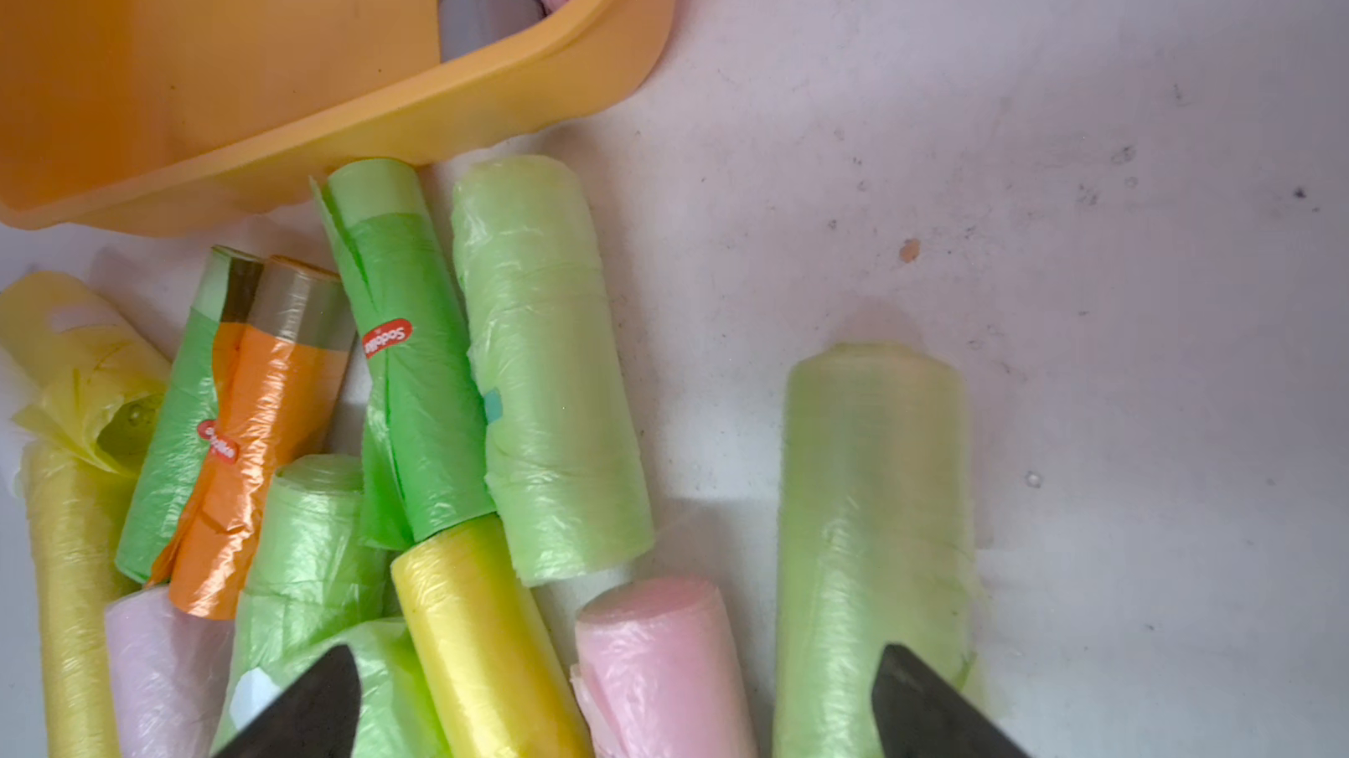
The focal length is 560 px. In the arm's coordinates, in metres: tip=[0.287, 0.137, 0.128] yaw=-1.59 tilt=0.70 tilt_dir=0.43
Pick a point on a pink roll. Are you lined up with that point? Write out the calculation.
Pink roll: at (665, 707)
Going straight down, the gripper lands at: (728, 557)
Error right in the picture ~ -0.013 m
Error up in the picture ~ -0.034 m
Picture right, in the arm's axes = (cos(yaw), sin(yaw)) = (cos(-1.59), sin(-1.59)) = (-0.019, -1.000)
Picture up, in the arm's axes = (-sin(yaw), cos(yaw)) = (1.000, -0.019)
Move = error right * picture right + error up * picture up = -0.013 * (-0.019, -1.000) + (-0.034) * (1.000, -0.019) = (-0.034, 0.014) m
Target = tip + move = (0.287, 0.137) + (-0.034, 0.014) = (0.253, 0.151) m
Length of the move = sqrt((-0.034)**2 + 0.014**2) = 0.037 m
Lined up (within 0.02 m)? 0.037 >= 0.02, so no
